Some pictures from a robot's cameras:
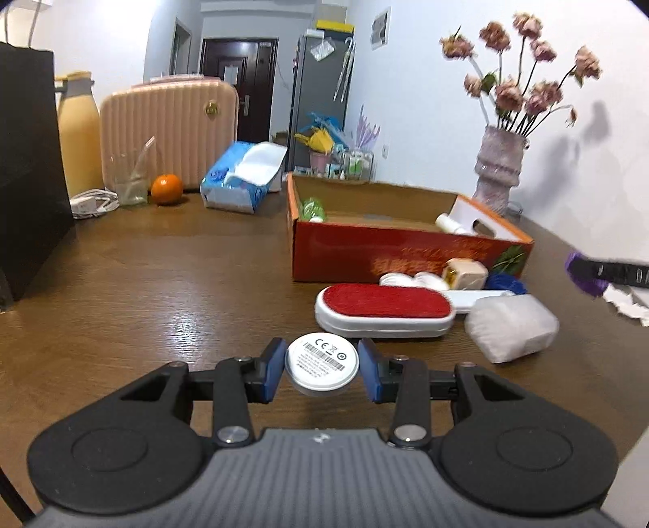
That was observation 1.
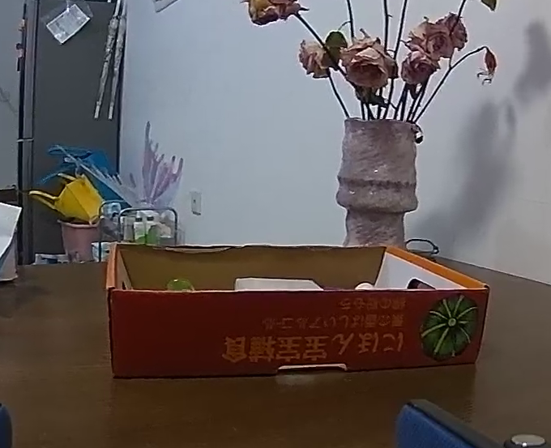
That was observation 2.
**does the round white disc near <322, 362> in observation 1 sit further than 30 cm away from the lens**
no

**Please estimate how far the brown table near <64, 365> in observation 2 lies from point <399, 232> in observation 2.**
around 65.6 cm

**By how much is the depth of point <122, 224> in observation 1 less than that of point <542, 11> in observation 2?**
47.8 cm

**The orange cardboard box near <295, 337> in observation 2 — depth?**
around 46.8 cm

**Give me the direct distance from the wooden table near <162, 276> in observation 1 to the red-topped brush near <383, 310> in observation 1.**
around 23.8 cm

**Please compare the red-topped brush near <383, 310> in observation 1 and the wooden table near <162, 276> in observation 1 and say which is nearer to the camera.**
the red-topped brush

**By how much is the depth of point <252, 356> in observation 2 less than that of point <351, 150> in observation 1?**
172.0 cm

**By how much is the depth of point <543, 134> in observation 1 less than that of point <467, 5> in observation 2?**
35.8 cm

